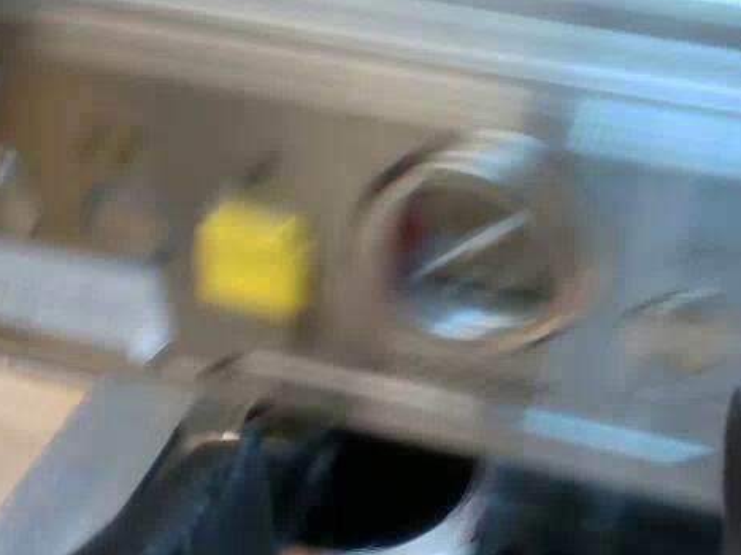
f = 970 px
will need to grip the square yellow tag, how wide is it
Tell me briefly.
2.7 cm, roughly.
